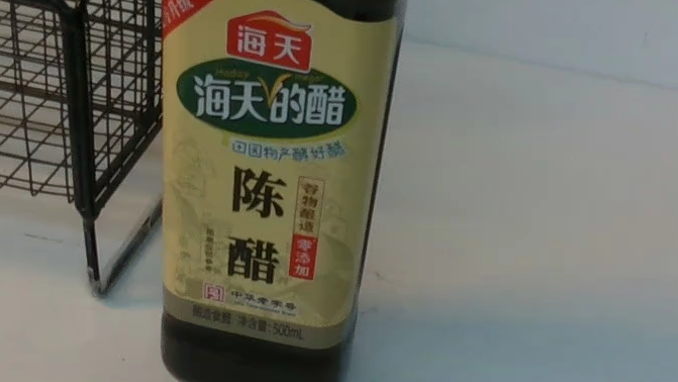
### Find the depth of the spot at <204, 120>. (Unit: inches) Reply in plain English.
Judging by eye, the spot at <204, 120> is 10.2 in from the camera.

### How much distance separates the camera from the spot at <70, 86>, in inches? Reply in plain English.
Looking through the camera, the spot at <70, 86> is about 12.7 in away.

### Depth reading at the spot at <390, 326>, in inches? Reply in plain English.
The spot at <390, 326> is at a depth of 14.2 in.

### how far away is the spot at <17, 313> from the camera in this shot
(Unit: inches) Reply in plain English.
From where the picture was taken, the spot at <17, 313> is about 14.1 in away.

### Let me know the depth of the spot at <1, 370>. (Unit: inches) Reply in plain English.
The picture puts the spot at <1, 370> at a depth of 13.1 in.

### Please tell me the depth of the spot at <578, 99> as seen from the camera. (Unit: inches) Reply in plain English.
The z-distance from the camera to the spot at <578, 99> is 21.2 in.

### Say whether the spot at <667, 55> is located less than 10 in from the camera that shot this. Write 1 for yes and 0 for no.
0

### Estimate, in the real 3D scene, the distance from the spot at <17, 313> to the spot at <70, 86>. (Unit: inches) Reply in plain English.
From the spot at <17, 313> to the spot at <70, 86> it is 3.8 in.

